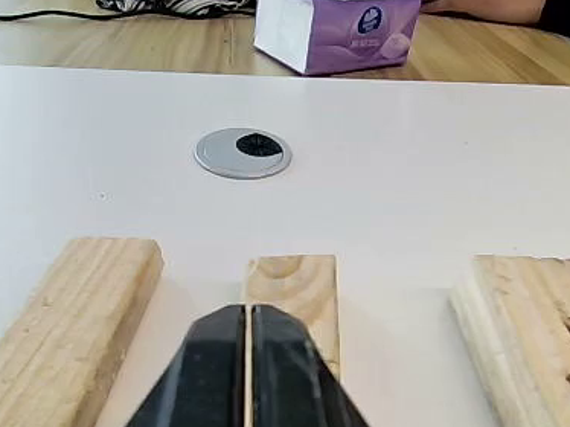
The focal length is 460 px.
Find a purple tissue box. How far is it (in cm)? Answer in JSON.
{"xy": [343, 22], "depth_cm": 41.3}
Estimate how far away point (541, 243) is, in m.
0.229
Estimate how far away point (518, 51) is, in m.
0.510
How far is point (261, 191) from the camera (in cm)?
25.6
